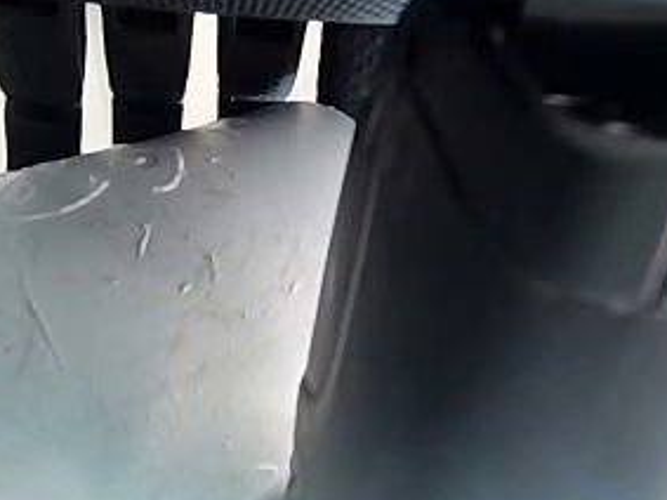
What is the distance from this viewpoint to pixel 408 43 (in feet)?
0.182

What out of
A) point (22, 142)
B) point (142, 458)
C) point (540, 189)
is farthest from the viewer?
point (22, 142)

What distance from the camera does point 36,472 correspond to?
82mm

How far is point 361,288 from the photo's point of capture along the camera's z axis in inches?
2.55

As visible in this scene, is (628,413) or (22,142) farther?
(22,142)

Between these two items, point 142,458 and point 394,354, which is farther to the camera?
point 142,458

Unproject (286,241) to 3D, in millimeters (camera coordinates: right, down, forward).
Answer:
(-7, -1, 104)

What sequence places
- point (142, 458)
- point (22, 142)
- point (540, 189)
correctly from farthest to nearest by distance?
point (22, 142) > point (142, 458) > point (540, 189)

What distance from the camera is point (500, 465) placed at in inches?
2.43

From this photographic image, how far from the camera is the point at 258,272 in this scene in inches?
3.96

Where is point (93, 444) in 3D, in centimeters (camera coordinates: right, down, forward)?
(-2.9, 2.3, 8.5)

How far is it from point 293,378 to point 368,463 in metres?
0.030

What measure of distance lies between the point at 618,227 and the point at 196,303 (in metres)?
0.061

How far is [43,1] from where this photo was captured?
0.108 m

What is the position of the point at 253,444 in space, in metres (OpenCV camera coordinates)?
(-0.011, 0.025, 0.094)

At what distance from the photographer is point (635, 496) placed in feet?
0.202

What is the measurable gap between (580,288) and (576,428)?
0.013m

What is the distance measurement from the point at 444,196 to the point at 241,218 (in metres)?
0.054

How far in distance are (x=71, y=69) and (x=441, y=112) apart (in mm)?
93

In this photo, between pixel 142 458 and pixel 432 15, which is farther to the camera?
pixel 142 458

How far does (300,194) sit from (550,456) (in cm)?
5.9

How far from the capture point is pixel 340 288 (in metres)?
0.069

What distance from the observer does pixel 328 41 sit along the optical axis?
0.116m
